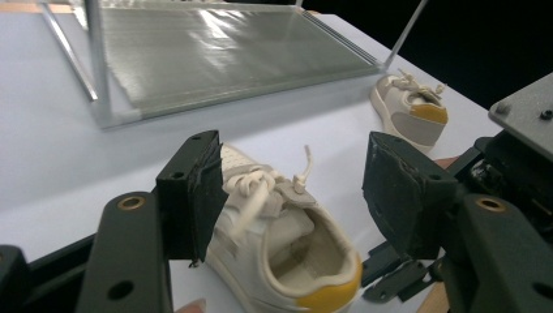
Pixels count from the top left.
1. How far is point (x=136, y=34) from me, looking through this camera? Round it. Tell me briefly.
About 37 cm from the camera.
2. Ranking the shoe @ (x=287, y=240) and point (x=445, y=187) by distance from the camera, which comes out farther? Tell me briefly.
The shoe @ (x=287, y=240), by depth.
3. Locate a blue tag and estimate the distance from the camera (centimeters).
I don't see a blue tag.
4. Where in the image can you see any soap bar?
This photo doesn't show any soap bar.
